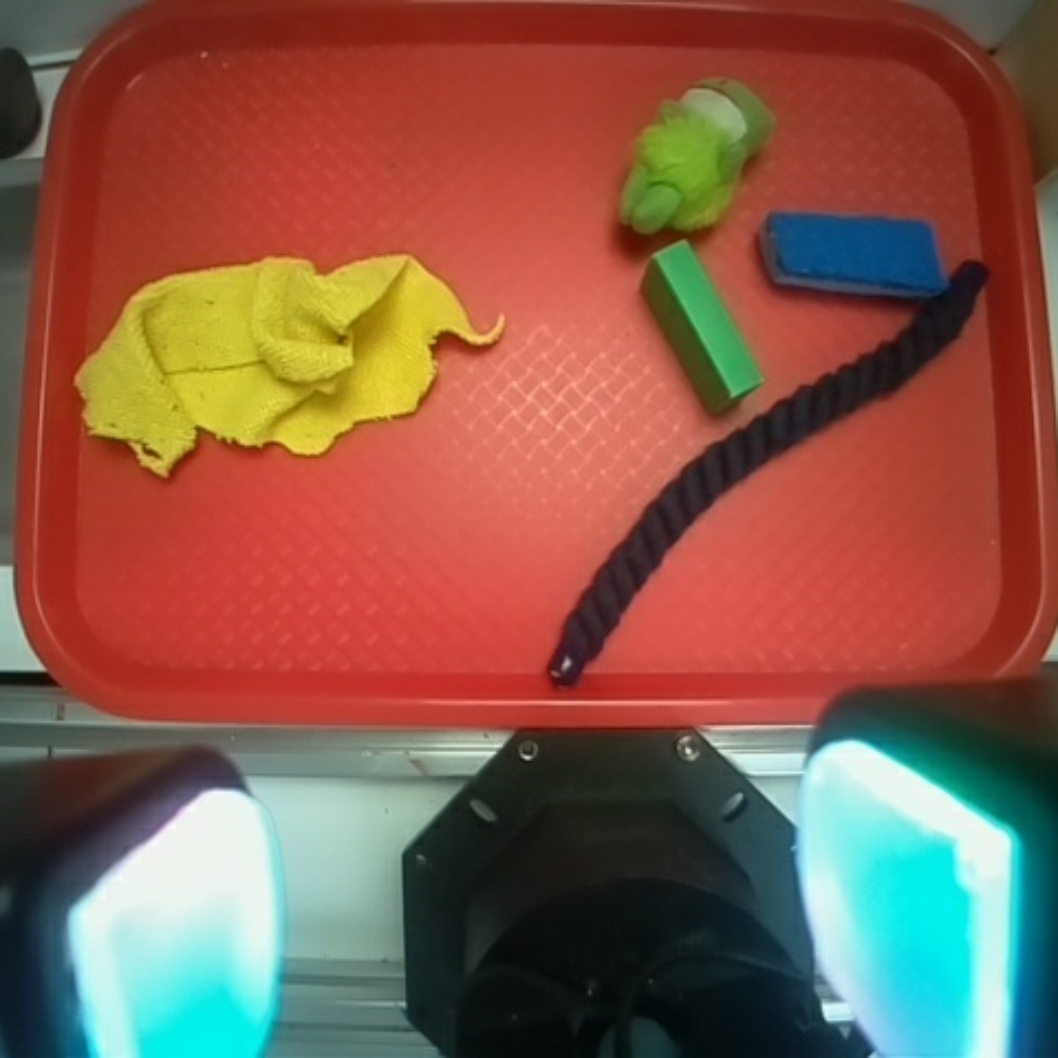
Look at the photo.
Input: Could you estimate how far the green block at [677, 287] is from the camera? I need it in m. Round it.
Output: about 0.26 metres
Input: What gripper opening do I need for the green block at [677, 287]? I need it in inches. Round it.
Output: about 1 inch
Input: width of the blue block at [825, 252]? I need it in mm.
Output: about 29 millimetres
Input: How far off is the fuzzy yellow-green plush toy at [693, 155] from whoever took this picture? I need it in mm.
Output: about 261 millimetres
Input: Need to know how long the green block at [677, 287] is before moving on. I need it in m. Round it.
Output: about 0.06 metres
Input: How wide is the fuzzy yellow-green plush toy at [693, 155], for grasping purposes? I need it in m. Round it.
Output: about 0.04 metres
